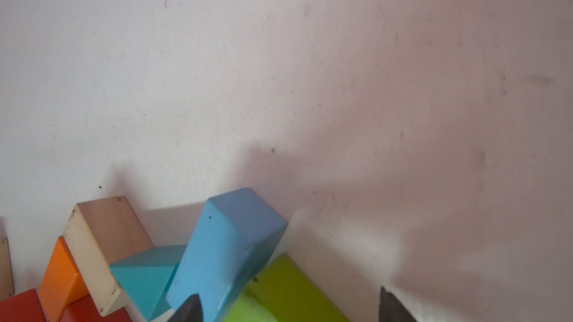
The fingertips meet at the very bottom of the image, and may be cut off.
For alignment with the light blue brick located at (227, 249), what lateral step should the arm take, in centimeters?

3 left

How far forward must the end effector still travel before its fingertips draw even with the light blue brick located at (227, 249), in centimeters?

2

